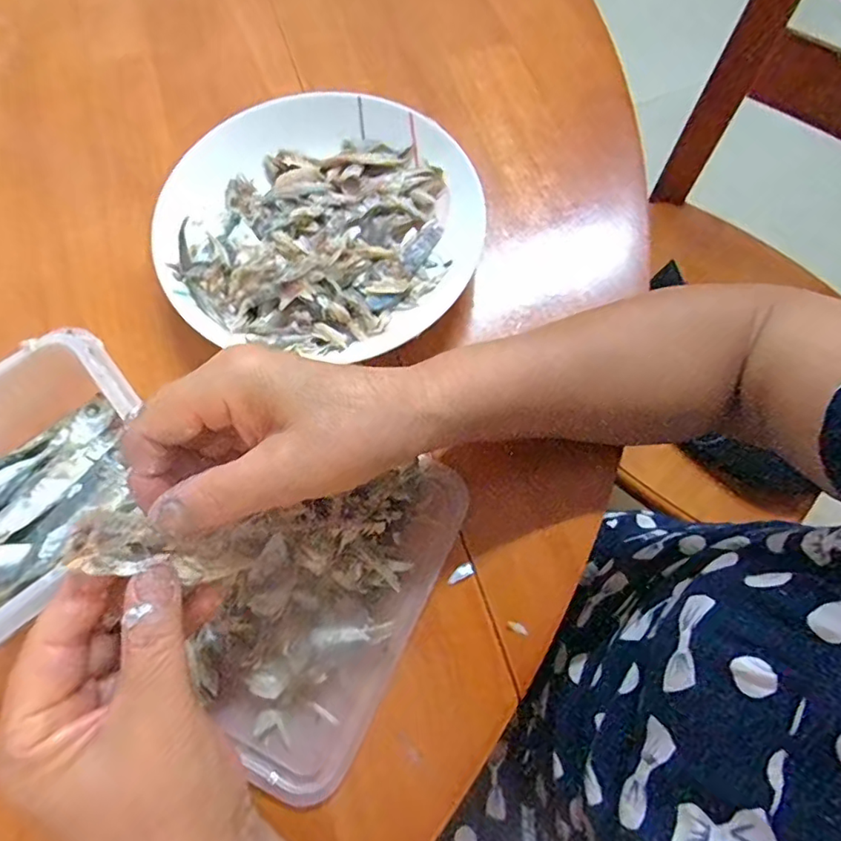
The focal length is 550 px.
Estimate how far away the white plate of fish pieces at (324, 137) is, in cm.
35.9
